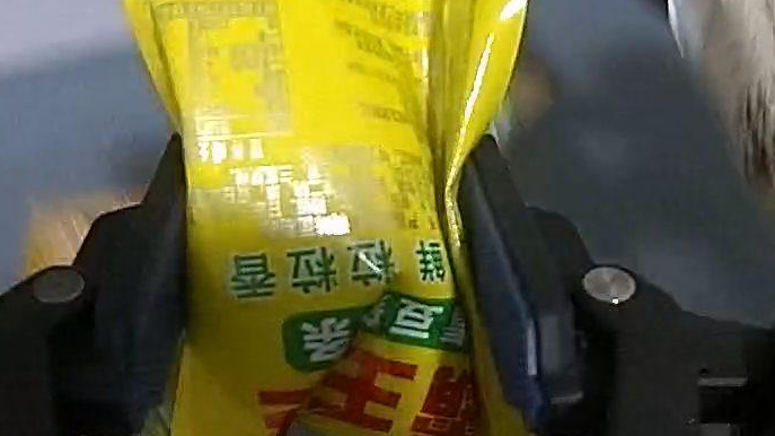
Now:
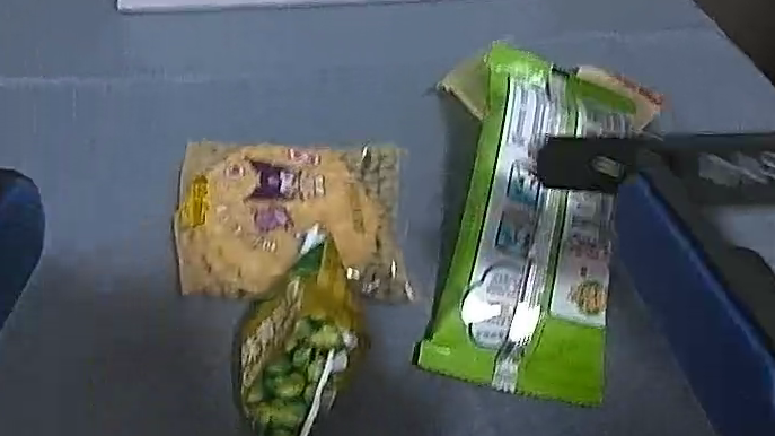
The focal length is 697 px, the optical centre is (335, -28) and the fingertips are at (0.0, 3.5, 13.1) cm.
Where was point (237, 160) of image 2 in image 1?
[71, 223]
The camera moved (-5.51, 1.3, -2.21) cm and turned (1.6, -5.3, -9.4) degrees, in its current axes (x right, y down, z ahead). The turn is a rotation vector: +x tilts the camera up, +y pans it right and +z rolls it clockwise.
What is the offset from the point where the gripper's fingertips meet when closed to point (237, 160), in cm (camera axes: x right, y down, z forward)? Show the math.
Match in image 1: (71, 223)
Lens distortion: too large to triangulate
Depth ~ 27.5 cm
Right of the camera ~ -4.0 cm
Down from the camera ~ 7.7 cm
Offset = (right, down, depth) - fingertips = (-4.0, 7.7, 27.5) - (0.0, 3.5, 13.1) = (-4.0, 4.2, 14.4) cm
Between the fingers? no
